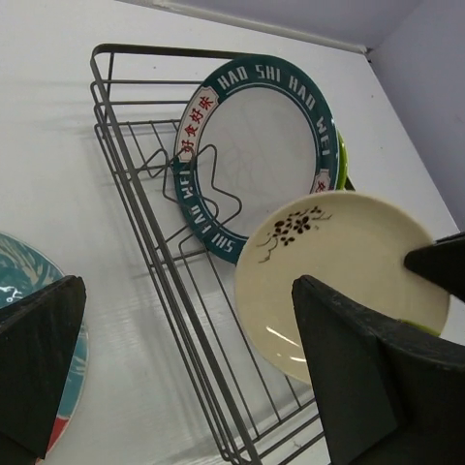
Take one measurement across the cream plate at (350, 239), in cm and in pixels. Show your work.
Actual span ~ 14.6 cm
Opposite edges: (238, 316), (433, 241)
Span in the image = sqrt((433 - 238)**2 + (316 - 241)**2) = 209 px
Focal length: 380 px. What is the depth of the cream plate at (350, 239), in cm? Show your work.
Depth = focal length * actual span / span in the image = 380 * 14.6 / 209 = 26.5 cm
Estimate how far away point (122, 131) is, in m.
0.450
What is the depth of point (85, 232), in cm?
37.8
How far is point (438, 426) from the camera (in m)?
0.061
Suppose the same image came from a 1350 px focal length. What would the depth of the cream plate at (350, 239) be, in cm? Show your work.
Depth = focal length * actual span / span in the image = 1350 * 14.6 / 209 = 94.3 cm
